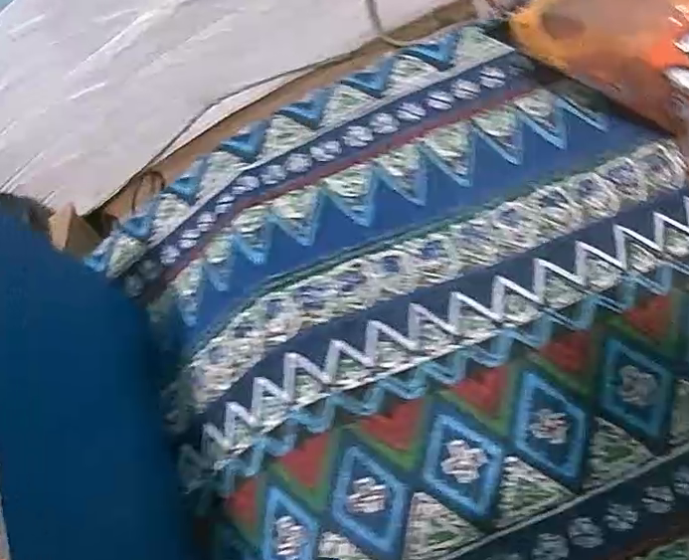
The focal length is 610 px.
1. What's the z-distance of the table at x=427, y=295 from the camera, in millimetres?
244 mm
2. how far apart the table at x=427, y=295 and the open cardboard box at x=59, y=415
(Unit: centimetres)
15.1 cm
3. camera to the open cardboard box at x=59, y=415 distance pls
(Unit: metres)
0.206 m
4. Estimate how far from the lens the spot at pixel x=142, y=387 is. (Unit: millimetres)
276 mm
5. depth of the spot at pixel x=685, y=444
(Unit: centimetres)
18.6 cm
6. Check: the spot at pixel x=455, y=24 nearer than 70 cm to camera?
nope
